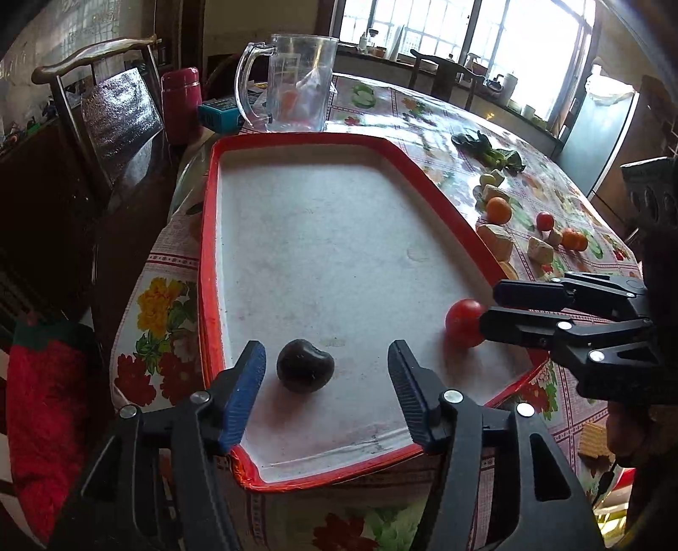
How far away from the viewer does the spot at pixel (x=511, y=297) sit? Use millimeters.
It's roughly 142 millimeters from the lens.

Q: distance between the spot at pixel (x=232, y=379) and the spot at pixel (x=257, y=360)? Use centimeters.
That's roughly 2.2 centimeters.

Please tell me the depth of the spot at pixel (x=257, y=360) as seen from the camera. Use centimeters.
Estimated at 10.7 centimeters.

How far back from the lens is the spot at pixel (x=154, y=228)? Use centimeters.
The camera is 22.6 centimeters from the spot at pixel (x=154, y=228).

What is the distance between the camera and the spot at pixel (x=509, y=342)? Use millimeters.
The spot at pixel (x=509, y=342) sits about 108 millimeters away.

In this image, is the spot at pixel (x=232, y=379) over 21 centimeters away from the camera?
No.

